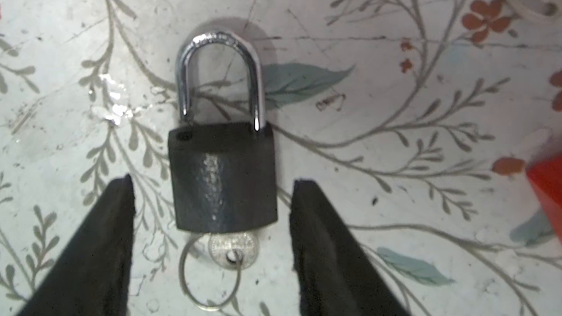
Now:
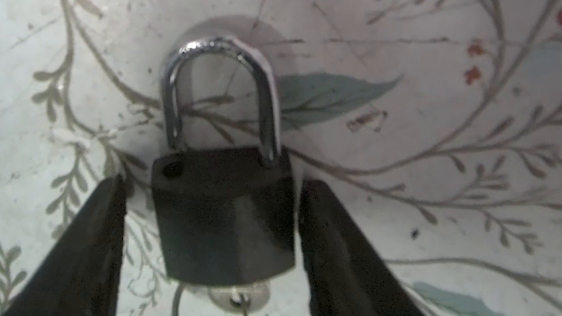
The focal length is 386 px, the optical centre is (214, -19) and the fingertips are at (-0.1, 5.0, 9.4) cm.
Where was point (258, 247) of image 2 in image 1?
[250, 200]
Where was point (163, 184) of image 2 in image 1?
[177, 146]
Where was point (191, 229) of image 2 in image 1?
[197, 183]
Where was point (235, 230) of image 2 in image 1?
[231, 185]
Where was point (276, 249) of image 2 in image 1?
[265, 205]
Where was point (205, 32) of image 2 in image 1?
[210, 28]
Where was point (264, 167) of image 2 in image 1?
[254, 137]
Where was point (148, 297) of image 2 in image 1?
[159, 262]
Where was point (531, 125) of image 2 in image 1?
[454, 107]
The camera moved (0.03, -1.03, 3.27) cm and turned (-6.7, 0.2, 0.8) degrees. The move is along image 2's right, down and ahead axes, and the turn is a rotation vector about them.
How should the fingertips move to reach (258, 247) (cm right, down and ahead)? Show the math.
In image 1: (250, 200)
Lens distortion: small
With the camera's turn undone = (250, 200) rotated by (6.7, -0.2, -0.8) degrees = (249, 143)
Shift in y = 143 − 247 = -104 px
Pixels from centre = 143 − (-19) = 162 px
Depth = (focal length × move down − pixels from centre × move ahead) ÷ shift = (386 × (-1.03) − 162 × 3.27) ÷ (-104) = (-397.58 − 529.74) ÷ (-104) = -927.32 ÷ (-104) = 8.9 cm
Right of the camera ≈ 1.0 cm
Down from the camera ≈ 5.8 cm
From the fingertips = (right, down, depth) − fingertips = (1.0, 5.8, 8.9) − (-0.1, 5.0, 9.4) = (1.1, 0.8, -0.5) cm
Between the fingers? yes
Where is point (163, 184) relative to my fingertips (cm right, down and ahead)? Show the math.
In image 1: (177, 146)
Lens distortion: small
With the camera's turn undone = (177, 146) rotated by (6.7, -0.2, -0.8) degrees = (179, 95)
Shift in y = 95 − 184 = -89 px
Pixels from centre = 95 − (-19) = 114 px
Depth = (focal length × move down − pixels from centre × move ahead) ÷ shift = (386 × (-1.03) − 114 × 3.27) ÷ (-89) = (-397.58 − 372.78) ÷ (-89) = -770.36 ÷ (-89) = 8.7 cm
Right of the camera ≈ -1.1 cm
Down from the camera ≈ 4.3 cm
From the fingertips = (right, down, depth) − fingertips = (-1.1, 4.3, 8.7) − (-0.1, 5.0, 9.4) = (-1.0, -0.7, -0.7) cm
Between the fingers? maybe
